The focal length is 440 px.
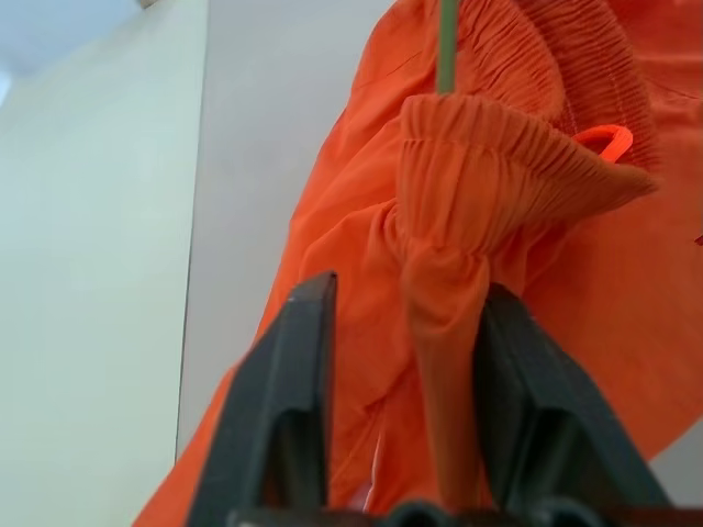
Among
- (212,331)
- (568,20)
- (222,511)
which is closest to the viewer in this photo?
(222,511)

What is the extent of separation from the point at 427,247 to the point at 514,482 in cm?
4.0

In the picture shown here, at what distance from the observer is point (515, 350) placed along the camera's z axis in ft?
0.216

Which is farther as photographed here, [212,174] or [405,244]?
[212,174]

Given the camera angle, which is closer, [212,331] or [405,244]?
[405,244]

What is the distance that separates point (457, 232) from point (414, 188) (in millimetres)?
10

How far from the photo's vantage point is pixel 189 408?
0.267 metres

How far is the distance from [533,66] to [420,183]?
55 mm

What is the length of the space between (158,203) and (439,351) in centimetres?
37.1

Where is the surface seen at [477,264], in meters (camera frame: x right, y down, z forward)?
(0.021, 0.000, 0.074)

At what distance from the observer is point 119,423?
0.926 ft

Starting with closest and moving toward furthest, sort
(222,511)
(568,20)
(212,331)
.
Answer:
(222,511) < (568,20) < (212,331)

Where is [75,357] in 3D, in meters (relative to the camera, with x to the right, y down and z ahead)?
(-0.213, 0.071, 0.329)

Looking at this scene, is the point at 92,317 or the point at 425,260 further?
the point at 92,317

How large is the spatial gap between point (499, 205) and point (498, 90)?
46 millimetres

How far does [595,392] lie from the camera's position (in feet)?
0.212

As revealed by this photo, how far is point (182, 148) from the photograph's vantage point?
412 millimetres

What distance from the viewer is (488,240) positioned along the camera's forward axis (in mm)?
75

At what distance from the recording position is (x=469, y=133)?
0.071 meters

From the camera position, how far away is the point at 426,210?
73 mm

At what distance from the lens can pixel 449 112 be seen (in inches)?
2.79

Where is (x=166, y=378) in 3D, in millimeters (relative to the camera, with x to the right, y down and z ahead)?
(-123, 75, 286)
